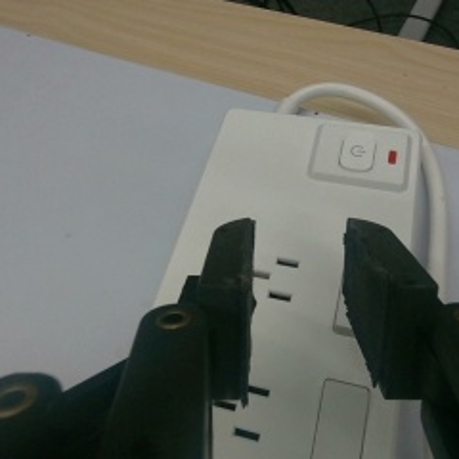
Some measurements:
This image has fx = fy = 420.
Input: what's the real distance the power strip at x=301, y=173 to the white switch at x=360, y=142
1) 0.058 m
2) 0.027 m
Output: 2)
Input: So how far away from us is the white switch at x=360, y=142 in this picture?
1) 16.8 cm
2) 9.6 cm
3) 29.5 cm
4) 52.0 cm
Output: 1)
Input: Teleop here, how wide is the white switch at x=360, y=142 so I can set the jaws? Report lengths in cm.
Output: 1.3 cm.
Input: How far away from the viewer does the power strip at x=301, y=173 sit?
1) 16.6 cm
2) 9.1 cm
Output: 1)
